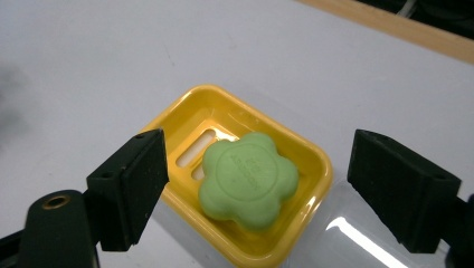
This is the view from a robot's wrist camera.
Which has the lower depth value, the green flower-shaped soap or the yellow soap dish?
green flower-shaped soap
Determine whether the green flower-shaped soap is narrower than 30 mm.
no
Now find how far the green flower-shaped soap at x=248, y=180 is from the yellow soap dish at x=313, y=168. Use mm. Just the number.
53
